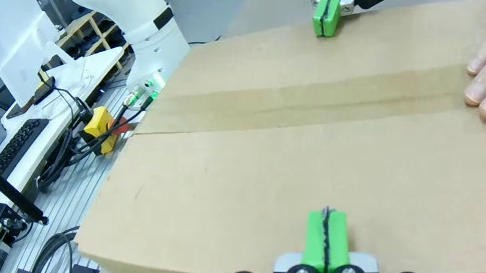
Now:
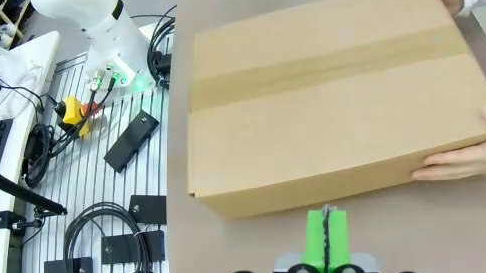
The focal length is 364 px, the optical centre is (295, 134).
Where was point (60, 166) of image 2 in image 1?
[73, 178]
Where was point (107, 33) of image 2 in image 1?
[146, 42]
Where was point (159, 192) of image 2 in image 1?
hidden
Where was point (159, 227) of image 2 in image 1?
out of view
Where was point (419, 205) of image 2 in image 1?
out of view
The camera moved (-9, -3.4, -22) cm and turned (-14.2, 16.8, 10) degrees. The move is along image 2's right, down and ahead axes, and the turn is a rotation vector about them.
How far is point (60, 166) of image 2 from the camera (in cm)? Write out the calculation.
In image 1: (73, 178)
Lens distortion: too large to triangulate
Depth ≈ 77.3 cm
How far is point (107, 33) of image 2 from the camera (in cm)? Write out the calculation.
In image 1: (146, 42)
Lens distortion: too large to triangulate
Depth ≈ 69.6 cm
